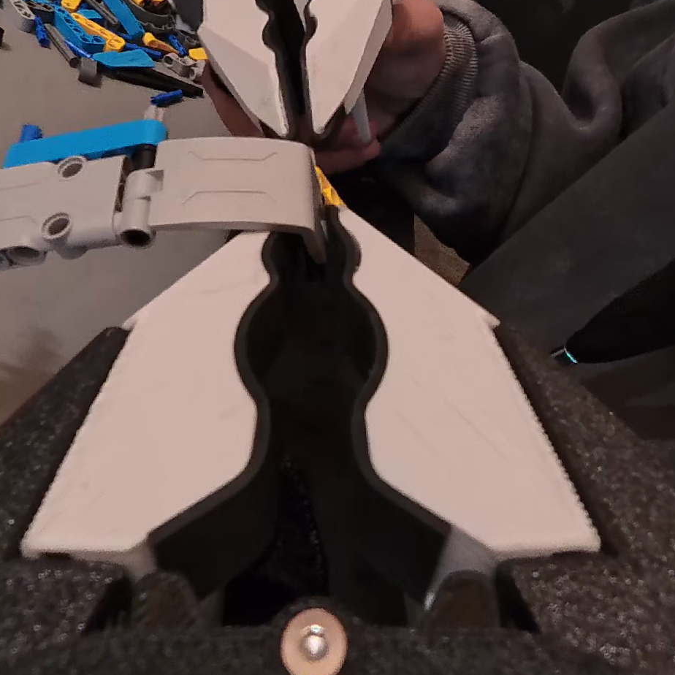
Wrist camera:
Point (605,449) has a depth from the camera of 7.8 cm.
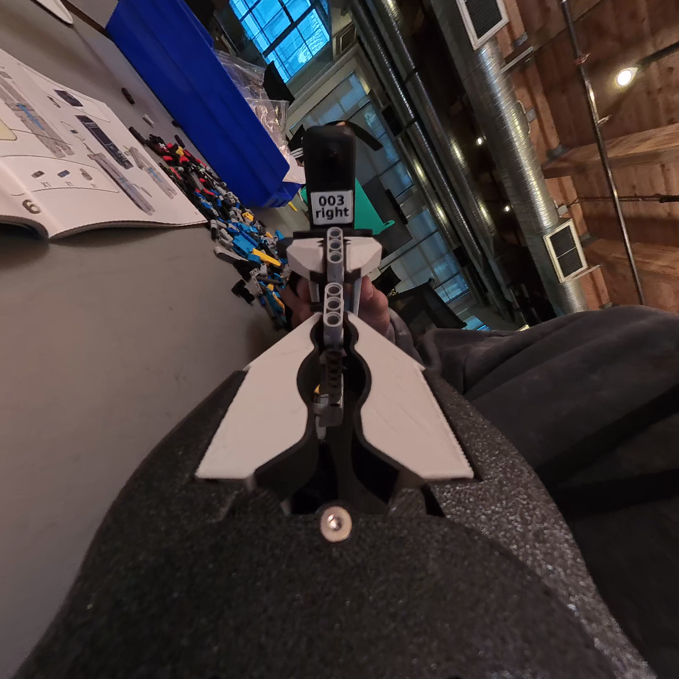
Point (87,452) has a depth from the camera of 11.3 cm.
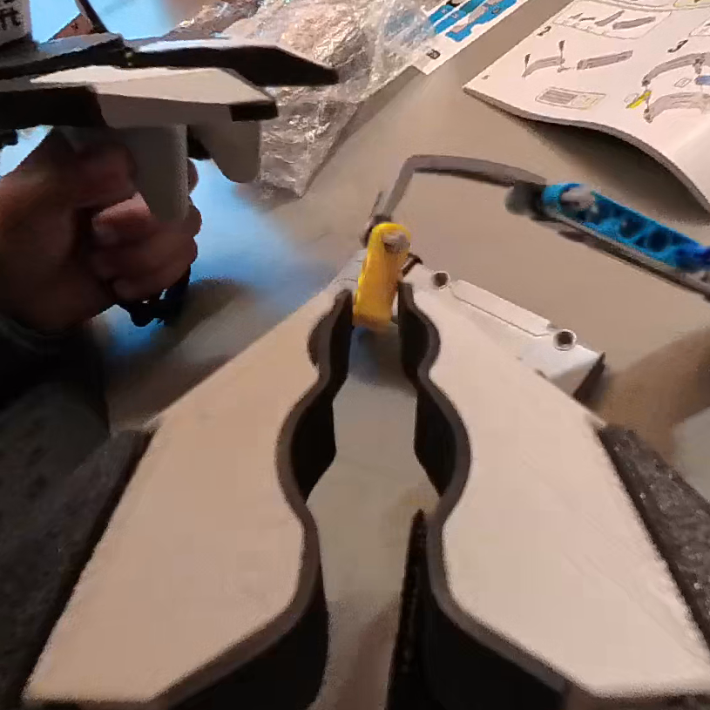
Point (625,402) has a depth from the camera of 20.1 cm.
